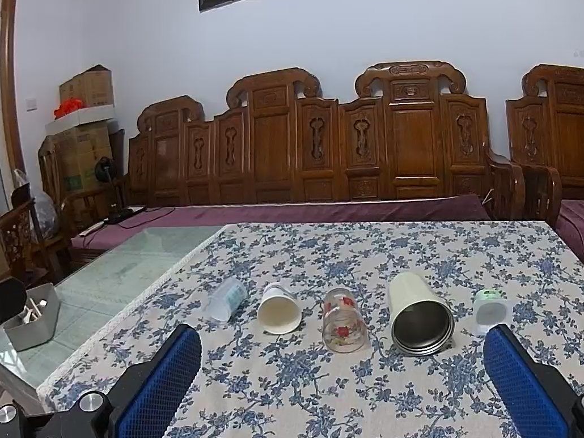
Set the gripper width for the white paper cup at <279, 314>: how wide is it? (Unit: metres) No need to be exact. 0.07 m.
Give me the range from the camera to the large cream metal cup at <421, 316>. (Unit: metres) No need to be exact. 0.49 m.
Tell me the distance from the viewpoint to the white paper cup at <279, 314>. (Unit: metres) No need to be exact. 0.55 m.
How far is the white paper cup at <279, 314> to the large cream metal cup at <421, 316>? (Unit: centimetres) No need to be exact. 23 cm.
